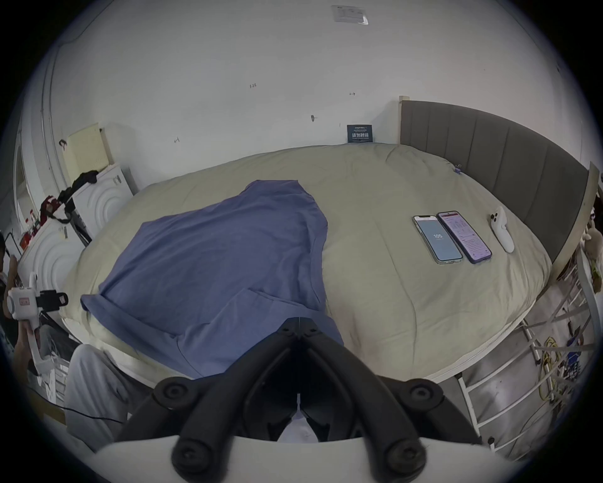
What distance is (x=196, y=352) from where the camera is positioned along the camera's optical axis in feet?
0.574

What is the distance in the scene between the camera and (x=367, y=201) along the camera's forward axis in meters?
0.427

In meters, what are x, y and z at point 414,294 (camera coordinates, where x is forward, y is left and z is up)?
(0.233, -0.175, -0.082)

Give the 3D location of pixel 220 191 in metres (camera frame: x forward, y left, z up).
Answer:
(0.597, 0.300, 0.183)

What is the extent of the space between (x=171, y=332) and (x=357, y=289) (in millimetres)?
310

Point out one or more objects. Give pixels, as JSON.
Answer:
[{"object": "white controller", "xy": [503, 233]}]

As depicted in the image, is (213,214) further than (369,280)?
Yes

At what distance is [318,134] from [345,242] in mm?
973

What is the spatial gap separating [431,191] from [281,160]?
2.167 ft

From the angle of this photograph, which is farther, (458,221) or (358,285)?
(458,221)

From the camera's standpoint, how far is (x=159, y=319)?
231 millimetres

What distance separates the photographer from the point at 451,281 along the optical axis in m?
0.231

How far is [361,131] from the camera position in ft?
3.277

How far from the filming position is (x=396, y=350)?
183 millimetres

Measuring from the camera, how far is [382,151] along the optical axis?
769 millimetres

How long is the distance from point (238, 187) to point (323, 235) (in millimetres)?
409

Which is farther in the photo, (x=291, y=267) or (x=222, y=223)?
(x=222, y=223)

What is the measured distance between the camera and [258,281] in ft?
0.922
